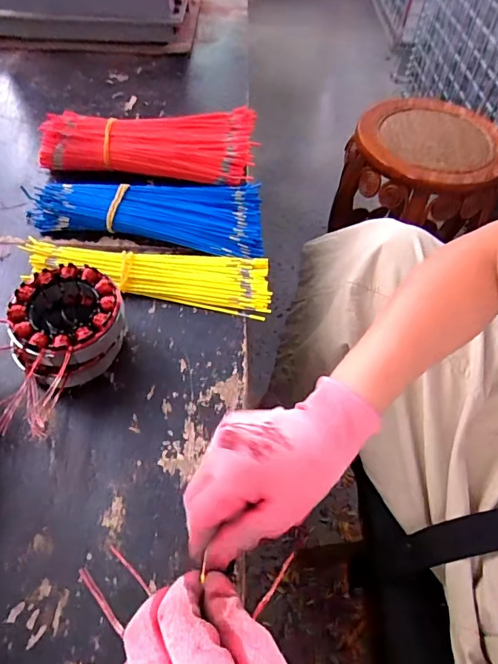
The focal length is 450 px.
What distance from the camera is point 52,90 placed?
25.61 inches

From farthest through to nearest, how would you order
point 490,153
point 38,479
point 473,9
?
1. point 473,9
2. point 490,153
3. point 38,479

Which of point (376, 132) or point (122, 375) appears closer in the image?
point (122, 375)

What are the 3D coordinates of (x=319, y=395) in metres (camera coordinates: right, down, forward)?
(0.050, 0.045, 0.318)

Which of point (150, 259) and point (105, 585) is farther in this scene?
point (150, 259)

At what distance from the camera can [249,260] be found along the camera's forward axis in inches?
18.04

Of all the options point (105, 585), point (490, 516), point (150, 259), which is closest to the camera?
point (105, 585)

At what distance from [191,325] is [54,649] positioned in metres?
0.26

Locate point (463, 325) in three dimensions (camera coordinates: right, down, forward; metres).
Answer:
(0.168, -0.005, 0.352)

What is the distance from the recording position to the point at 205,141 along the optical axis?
1.713 feet

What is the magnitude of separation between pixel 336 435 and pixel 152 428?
0.15 meters

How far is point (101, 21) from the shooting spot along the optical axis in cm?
69.2

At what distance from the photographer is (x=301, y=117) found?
182.3cm

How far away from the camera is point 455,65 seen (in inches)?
45.01

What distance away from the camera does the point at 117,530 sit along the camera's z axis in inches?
12.64

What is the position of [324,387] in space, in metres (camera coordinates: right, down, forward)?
(0.054, 0.040, 0.321)

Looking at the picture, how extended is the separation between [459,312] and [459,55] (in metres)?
1.08

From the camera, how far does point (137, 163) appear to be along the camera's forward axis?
0.52 m

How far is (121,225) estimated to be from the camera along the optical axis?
1.552ft

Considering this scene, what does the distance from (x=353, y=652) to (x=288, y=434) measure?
2.225ft

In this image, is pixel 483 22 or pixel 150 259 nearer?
pixel 150 259

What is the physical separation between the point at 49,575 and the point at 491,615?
33.8 cm

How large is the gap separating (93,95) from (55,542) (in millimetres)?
600
